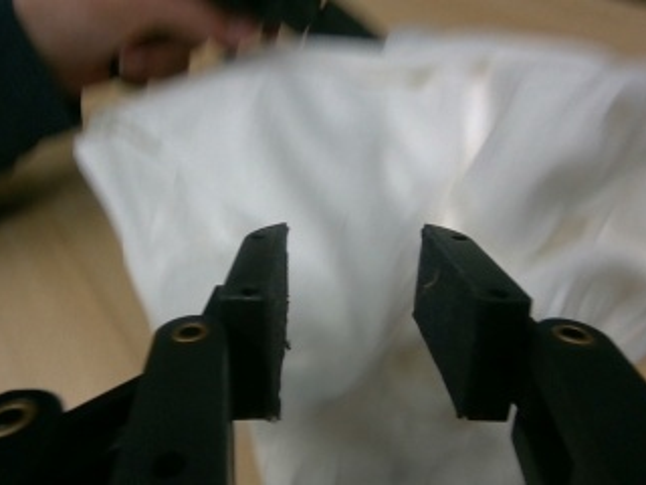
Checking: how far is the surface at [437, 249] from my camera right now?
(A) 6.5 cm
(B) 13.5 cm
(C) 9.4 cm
(C)
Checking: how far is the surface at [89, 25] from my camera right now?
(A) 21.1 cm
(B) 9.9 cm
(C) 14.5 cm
(A)
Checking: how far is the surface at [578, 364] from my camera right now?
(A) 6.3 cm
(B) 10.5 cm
(A)
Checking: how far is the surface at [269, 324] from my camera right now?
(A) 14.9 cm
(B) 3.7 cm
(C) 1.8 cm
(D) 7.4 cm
(D)
